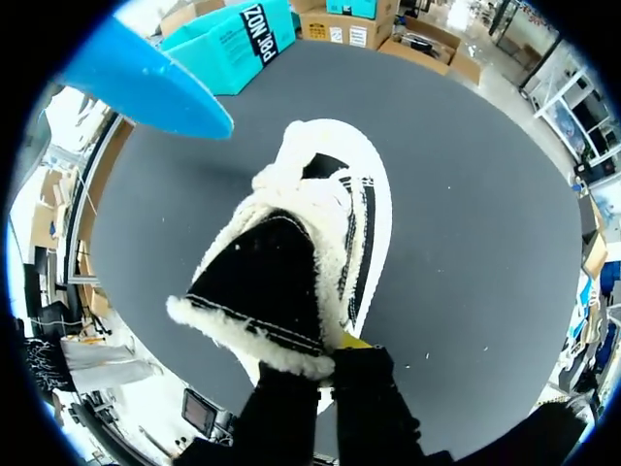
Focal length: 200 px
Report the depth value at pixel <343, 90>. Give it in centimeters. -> 24.2
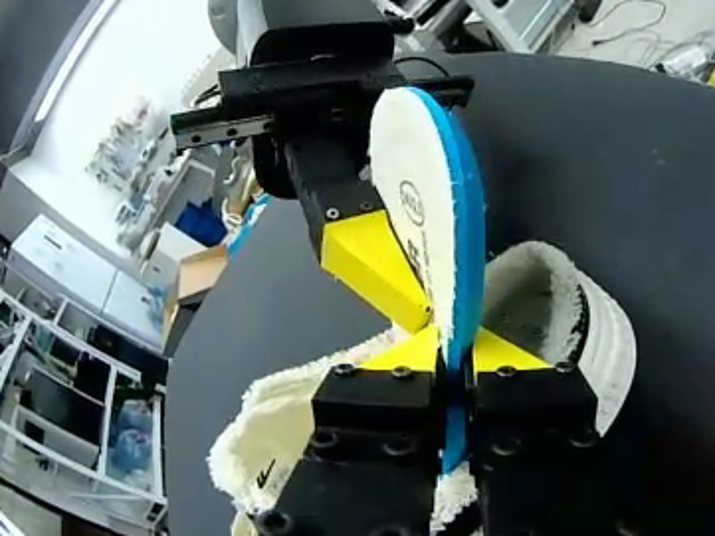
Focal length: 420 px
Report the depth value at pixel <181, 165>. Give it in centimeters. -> 402.6
